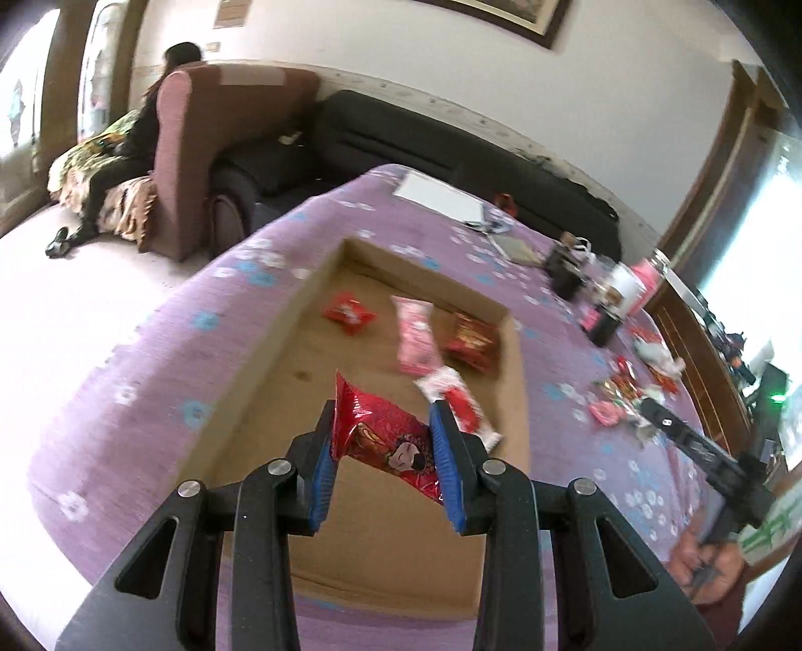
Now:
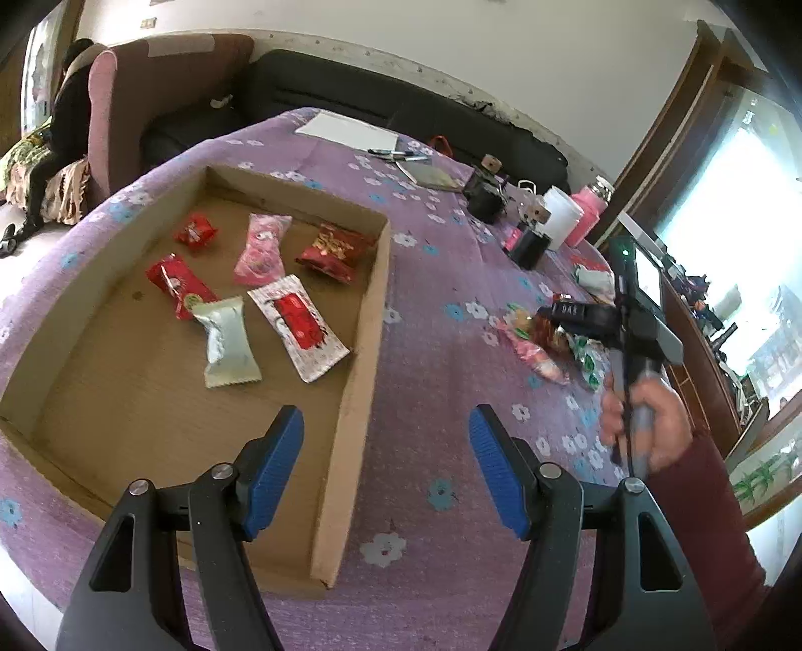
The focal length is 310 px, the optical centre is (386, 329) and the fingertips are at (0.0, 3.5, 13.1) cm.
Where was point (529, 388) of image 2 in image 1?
[604, 455]
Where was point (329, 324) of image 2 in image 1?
[484, 413]
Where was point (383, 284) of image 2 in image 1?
[520, 378]
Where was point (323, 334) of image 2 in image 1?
[481, 422]
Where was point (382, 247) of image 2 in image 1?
[509, 339]
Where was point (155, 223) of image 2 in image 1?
[308, 298]
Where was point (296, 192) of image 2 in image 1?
[428, 275]
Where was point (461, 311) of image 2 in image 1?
[558, 391]
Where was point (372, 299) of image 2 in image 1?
[510, 389]
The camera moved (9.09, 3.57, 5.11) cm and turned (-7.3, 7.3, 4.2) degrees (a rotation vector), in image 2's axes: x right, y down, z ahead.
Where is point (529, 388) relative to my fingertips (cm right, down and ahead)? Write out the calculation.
In image 1: (604, 455)
Lens distortion: too large to triangulate
Depth by eye ≈ 26.9 cm
Right of the camera ≈ 13.7 cm
Down from the camera ≈ 5.7 cm
From the fingertips = (right, down, depth) - fingertips = (13.7, 5.7, 26.9) - (0.0, 3.5, 13.1) = (13.7, 2.2, 13.8) cm
Is that point where the fingertips would close? no
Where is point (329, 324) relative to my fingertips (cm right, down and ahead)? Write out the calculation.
In image 1: (484, 413)
Lens distortion: small
Without the rotation = (484, 413) rotated by (7.3, -7.3, -4.2) degrees = (444, 364)
Disparity in x = 444 - 329 = 115 px
Pixels from centre = 444 - 386 = 58 px
Depth = (focal length × move right - pixels from centre × move ahead) / disparity = (310 × 9.09 - 58 × 5.11) / 115 = (2817.9 - 296.38) / 115 = 2521.52 / 115 = 21.9 cm
Right of the camera = (x - centre x) × depth / focal length = (329 - 386) × 21.9 / 310 = -4.0 cm
Down from the camera = (y - centre y) × depth / focal length = (324 - 329) × 21.9 / 310 = -0.4 cm
From the fingertips = (right, down, depth) - fingertips = (-4.0, -0.4, 21.9) - (0.0, 3.5, 13.1) = (-4.0, -3.9, 8.8) cm
Is that point where the fingertips would close? no
